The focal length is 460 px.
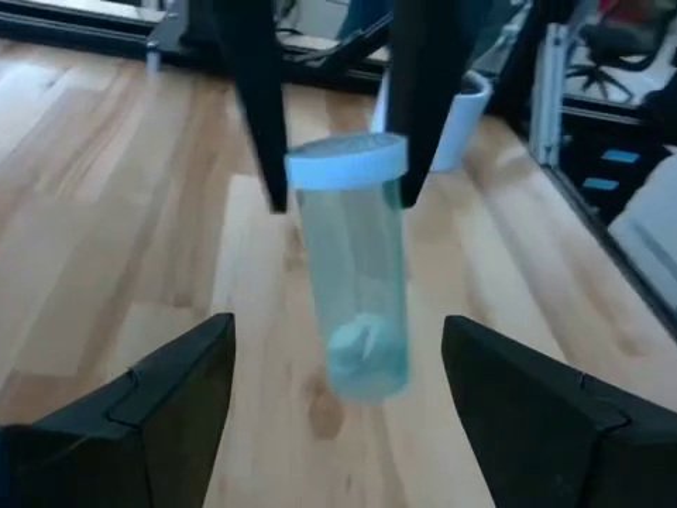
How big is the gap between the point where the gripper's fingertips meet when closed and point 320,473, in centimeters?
12.6

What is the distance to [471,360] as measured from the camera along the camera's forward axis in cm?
9.3

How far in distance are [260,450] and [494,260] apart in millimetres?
232

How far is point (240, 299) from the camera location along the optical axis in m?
0.271

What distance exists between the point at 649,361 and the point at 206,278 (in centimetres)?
29.2

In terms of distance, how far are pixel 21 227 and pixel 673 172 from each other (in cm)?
350.2

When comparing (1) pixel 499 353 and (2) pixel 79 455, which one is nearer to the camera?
(2) pixel 79 455

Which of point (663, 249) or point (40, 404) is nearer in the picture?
point (40, 404)

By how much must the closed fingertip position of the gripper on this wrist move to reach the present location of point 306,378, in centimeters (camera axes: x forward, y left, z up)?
(13.2, 2.0, -4.6)

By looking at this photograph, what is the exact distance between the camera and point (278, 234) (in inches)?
12.69

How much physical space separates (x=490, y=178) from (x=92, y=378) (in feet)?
1.266

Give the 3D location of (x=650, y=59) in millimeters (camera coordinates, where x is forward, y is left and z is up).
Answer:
(3314, -2162, 1348)

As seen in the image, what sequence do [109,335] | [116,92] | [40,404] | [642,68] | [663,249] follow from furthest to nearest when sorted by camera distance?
[642,68] → [663,249] → [116,92] → [109,335] → [40,404]

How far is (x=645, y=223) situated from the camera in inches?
93.00

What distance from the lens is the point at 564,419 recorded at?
6.7cm

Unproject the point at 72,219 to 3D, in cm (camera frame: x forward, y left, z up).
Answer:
(28.8, 17.5, 2.3)

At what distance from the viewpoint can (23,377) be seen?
0.205 metres

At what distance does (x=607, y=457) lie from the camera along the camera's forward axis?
6.0 centimetres

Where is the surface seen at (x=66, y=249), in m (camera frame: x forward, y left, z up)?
(0.269, 0.167, 0.003)

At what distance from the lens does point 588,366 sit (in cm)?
29.6

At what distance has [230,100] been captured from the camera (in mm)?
464

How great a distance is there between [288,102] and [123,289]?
0.304 m

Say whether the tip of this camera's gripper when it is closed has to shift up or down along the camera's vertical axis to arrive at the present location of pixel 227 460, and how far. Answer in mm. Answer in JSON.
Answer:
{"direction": "down", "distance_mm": 73}

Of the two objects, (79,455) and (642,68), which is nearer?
(79,455)

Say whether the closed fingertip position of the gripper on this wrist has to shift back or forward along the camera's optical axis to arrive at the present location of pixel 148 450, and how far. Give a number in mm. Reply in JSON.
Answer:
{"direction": "back", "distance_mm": 52}

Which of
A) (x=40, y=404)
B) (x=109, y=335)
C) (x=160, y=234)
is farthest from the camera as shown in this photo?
(x=160, y=234)

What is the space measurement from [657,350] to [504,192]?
7.15 inches
